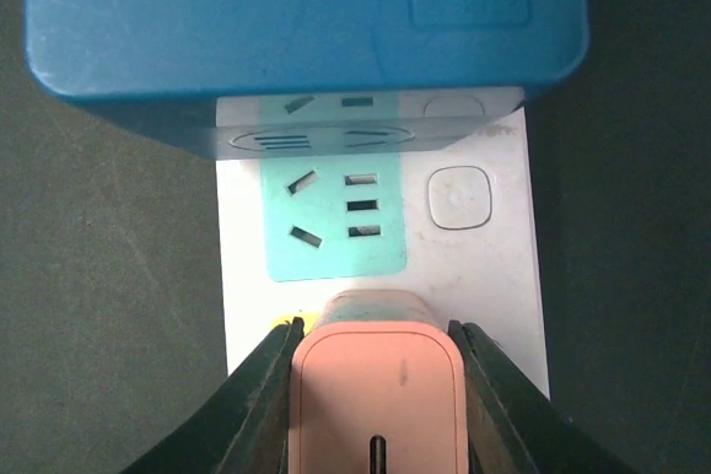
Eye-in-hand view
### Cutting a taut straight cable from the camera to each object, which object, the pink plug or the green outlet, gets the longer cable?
the green outlet

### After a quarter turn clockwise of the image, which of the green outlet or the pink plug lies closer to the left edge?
the pink plug

